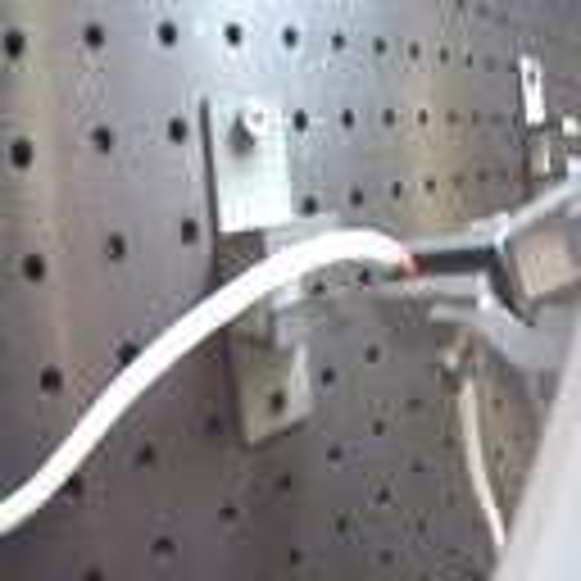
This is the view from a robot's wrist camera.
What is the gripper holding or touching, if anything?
The gripper seems to be holding the end of a thick white cable.

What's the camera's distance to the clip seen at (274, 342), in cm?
About 13.6 cm.

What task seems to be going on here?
A white cable seems to be being routed along a perforated board with metal fixtures.

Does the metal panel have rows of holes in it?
Yes, it does.

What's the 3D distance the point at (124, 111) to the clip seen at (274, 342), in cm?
About 7.0 cm.

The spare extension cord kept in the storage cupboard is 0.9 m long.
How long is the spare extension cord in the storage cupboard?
0.9 m

